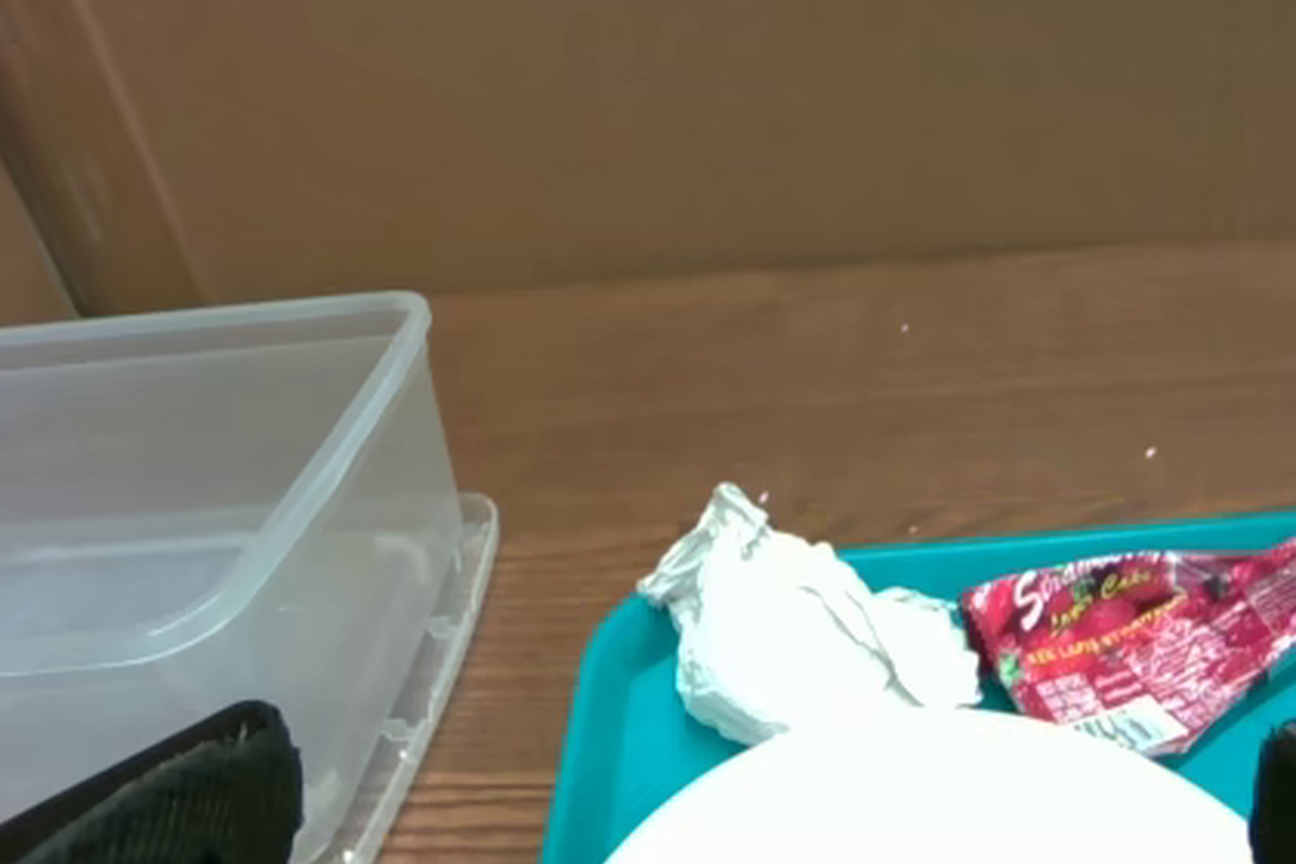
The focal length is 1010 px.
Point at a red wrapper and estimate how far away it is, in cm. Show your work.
Location: (1130, 643)
Edge pixels: (1173, 552), (1213, 720)
Size in the image = √((1213 − 1173)² + (720 − 552)²) = 173 px
True size ≈ 5.1 cm
Depth = focal length × true size / size in the image = 1010 × 5.1 / 173 = 29.8 cm
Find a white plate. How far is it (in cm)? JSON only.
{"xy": [995, 819], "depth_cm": 25.5}
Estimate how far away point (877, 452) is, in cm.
43.7
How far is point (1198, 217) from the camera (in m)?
0.591
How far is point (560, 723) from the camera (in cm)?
32.1
